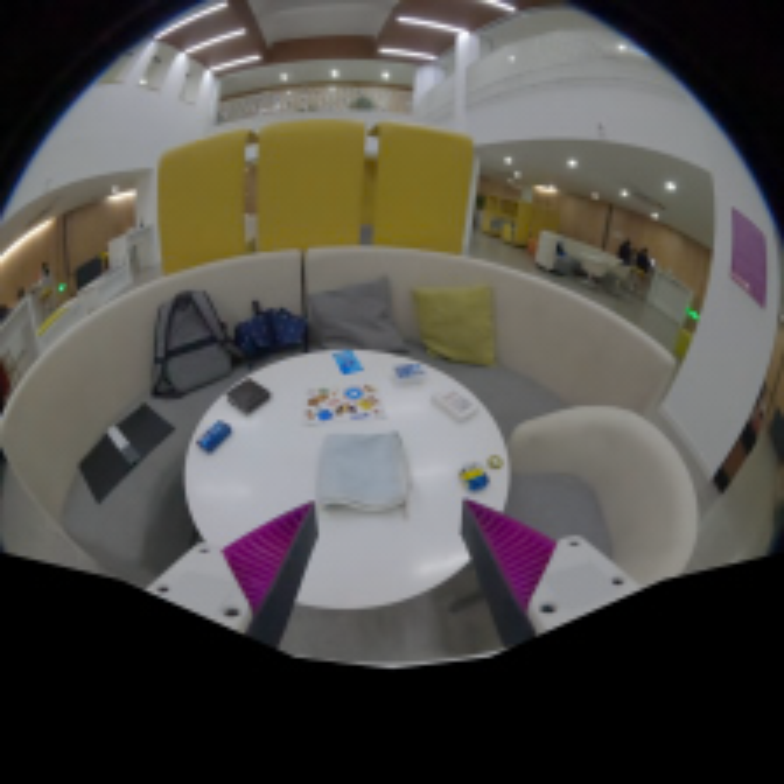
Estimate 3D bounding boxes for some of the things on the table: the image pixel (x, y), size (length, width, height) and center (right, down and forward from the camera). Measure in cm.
- blue and yellow object: [474, 477], [5.5, 5.5, 2.4], [18.3, 19.3, 64.9] cm
- light blue folded cloth: [355, 470], [19.8, 18.8, 1.8], [-6.3, 17.4, 65.2] cm

